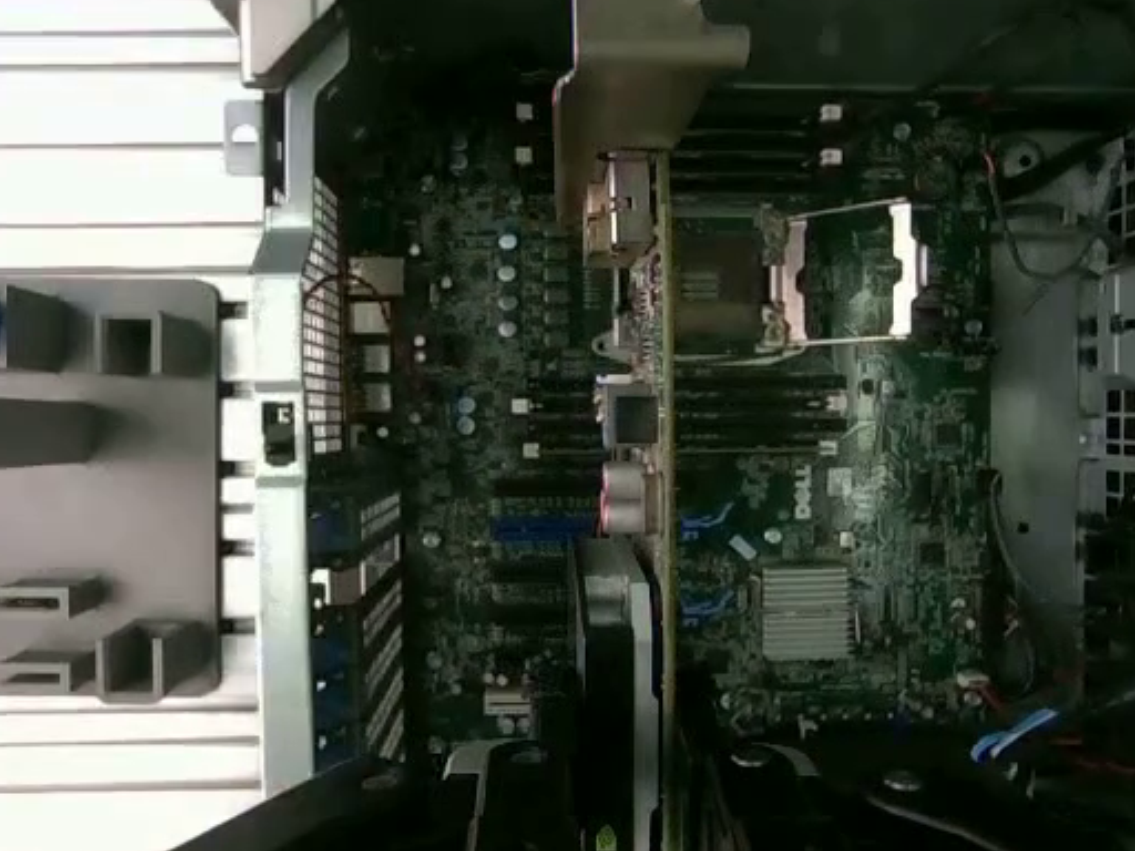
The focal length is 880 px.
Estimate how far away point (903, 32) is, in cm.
35.2
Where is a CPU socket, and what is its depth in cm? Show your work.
Location: (726, 293)
Opposite edges: (720, 233), (720, 353)
Size in pixels = 353 − 233 = 120 px
Actual size ≈ 5.7 cm
Distance from the camera = focal length × actual size / size in pixels = 880 × 5.7 / 120 = 41.8 cm
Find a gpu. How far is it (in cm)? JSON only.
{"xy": [619, 628], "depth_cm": 13.3}
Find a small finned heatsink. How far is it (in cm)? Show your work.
Location: (808, 612)
Opposite edges: (808, 566), (808, 661)
Size in pixels = 661 − 566 = 95 px
Actual size ≈ 4.6 cm
Distance from the camera = focal length × actual size / size in pixels = 880 × 4.6 / 95 = 42.6 cm
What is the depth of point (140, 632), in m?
0.418
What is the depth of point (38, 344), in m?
0.409
